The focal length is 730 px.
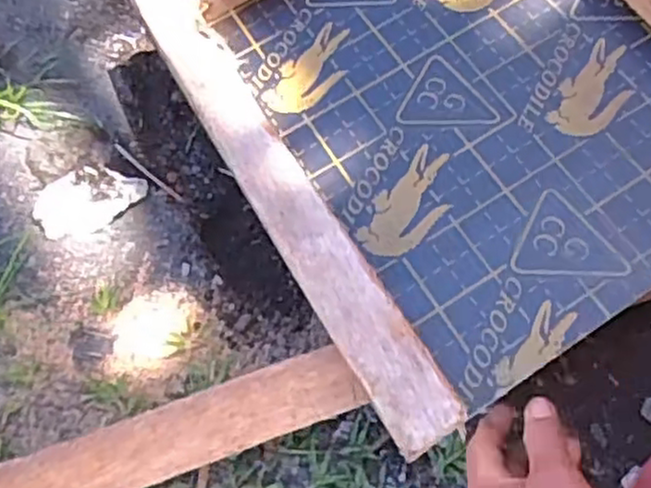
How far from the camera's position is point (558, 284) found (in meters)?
0.56

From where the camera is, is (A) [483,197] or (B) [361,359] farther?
(A) [483,197]

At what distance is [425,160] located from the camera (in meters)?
0.62

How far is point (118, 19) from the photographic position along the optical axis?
2.622 ft

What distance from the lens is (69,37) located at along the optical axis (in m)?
0.79

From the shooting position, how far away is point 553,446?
0.41m

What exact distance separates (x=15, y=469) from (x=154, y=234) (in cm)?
22.5

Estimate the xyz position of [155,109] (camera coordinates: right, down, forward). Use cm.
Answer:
(-17.3, -14.1, 75.5)

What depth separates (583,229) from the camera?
57.6cm

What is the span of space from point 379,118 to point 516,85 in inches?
5.03

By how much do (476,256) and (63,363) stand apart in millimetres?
362

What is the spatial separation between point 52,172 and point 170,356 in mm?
213

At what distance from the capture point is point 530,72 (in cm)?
63.6

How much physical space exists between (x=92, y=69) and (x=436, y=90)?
1.218ft

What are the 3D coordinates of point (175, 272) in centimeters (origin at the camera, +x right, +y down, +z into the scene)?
(-13.5, 2.3, 68.7)

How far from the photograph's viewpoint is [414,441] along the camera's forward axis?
0.49m

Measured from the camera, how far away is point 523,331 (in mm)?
555

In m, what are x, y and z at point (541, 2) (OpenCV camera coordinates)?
(0.209, -0.234, 0.665)

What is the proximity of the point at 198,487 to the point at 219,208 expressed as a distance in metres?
0.25
